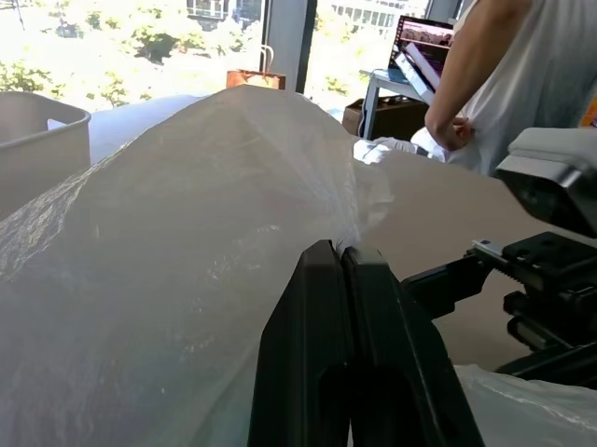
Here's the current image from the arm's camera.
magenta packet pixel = Not in frame
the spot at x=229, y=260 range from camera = 11.2 centimeters
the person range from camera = 87.6 centimeters
